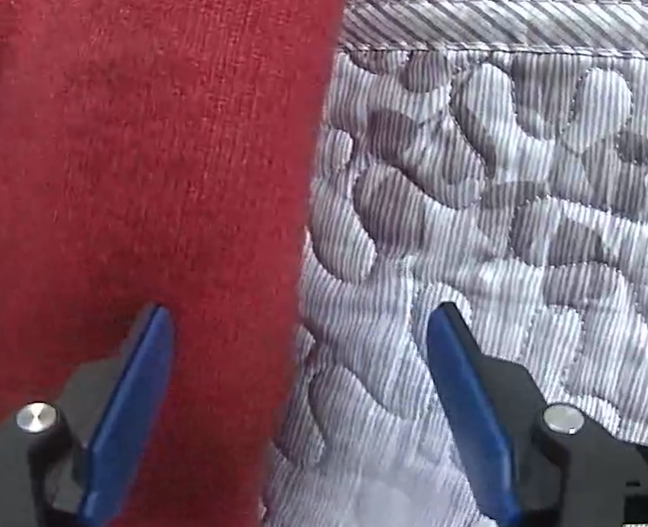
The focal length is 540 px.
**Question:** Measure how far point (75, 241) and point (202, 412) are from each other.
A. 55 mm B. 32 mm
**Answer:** A

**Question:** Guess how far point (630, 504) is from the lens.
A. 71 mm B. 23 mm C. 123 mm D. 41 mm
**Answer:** A

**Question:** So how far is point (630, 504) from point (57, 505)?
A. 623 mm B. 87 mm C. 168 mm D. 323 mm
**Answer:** B

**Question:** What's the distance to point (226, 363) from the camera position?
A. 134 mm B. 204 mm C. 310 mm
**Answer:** A

